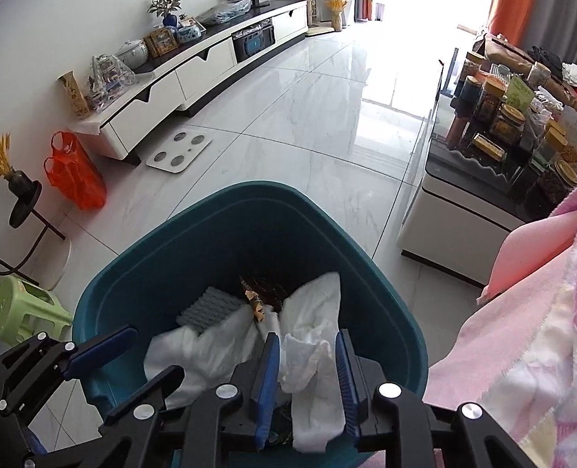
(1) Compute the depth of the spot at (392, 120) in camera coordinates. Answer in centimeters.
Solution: 132.1 cm.
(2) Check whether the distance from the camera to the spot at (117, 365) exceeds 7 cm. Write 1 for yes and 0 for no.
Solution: 1
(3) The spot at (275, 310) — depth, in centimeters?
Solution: 22.5 cm.
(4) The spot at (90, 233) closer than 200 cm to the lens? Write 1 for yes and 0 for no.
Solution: 1
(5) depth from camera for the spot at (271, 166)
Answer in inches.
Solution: 45.4 in.
